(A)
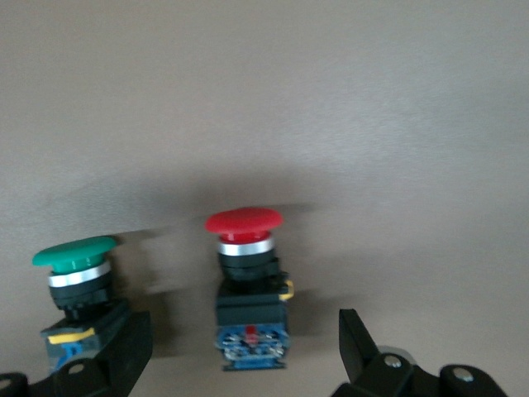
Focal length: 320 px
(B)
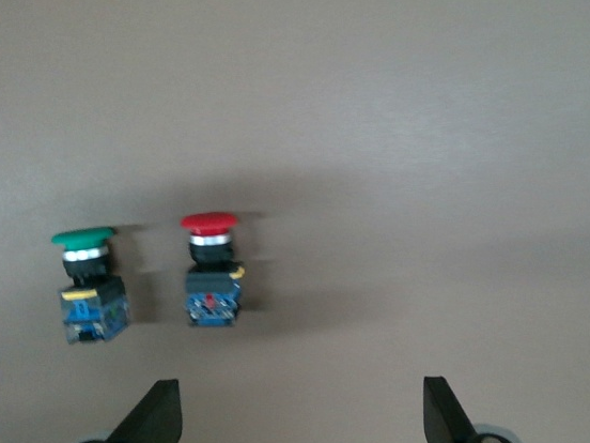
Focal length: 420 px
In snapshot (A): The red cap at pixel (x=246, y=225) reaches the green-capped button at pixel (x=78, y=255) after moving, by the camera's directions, 8.7 cm to the left, 1.6 cm down and 0.5 cm forward.
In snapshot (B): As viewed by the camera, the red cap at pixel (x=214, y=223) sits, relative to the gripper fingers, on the left.
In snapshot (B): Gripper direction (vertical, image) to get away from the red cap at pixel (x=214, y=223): down.
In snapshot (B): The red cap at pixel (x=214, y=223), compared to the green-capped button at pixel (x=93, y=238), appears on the right side in the image.
